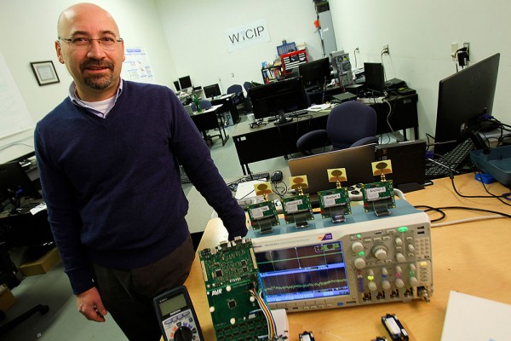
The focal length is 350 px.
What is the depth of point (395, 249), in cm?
75.1
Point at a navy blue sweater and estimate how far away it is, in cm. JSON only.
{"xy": [124, 180], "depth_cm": 96.0}
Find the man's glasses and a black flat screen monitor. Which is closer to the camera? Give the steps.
Man's glasses: at (88, 42), depth ≈ 93.9 cm
Black flat screen monitor: at (465, 102), depth ≈ 112.2 cm
Comparison: 93.9 < 112.2
Answer: man's glasses
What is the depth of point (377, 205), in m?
0.78
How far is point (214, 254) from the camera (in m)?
0.77
